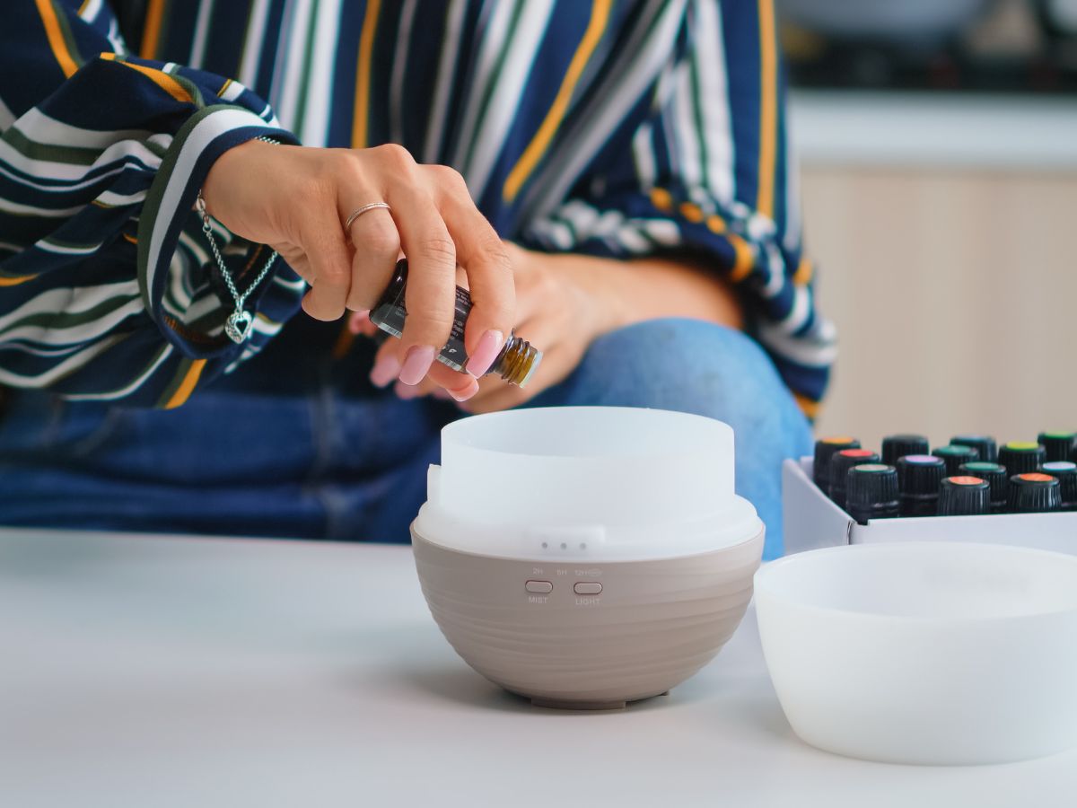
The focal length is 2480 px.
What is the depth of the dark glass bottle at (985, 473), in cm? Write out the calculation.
Edge pixels: (963, 463), (1002, 509)
Physical size ≈ 2.4 cm
Size in the image = √((1002 − 963)² + (509 − 463)²) = 60 px
Distance from the camera = focal length × physical size / size in the image = 2480 × 2.4 / 60 = 99.2 cm
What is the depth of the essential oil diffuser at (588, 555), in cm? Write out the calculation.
Edge pixels: (412, 551), (763, 551)
Physical size ≈ 12.8 cm
Size in the image = 763 − 412 = 351 px
Distance from the camera = focal length × physical size / size in the image = 2480 × 12.8 / 351 = 90.4 cm
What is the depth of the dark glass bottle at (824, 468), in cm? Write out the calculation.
Edge pixels: (856, 438), (819, 487)
Physical size ≈ 2.6 cm
Size in the image = √((856 − 819)² + (487 − 438)²) = 61 px
Distance from the camera = focal length × physical size / size in the image = 2480 × 2.6 / 61 = 105.7 cm
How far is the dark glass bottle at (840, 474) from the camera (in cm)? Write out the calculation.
Edge pixels: (873, 451), (834, 502)
Physical size ≈ 2.6 cm
Size in the image = √((873 − 834)² + (502 − 451)²) = 64 px
Distance from the camera = focal length × physical size / size in the image = 2480 × 2.6 / 64 = 100.8 cm
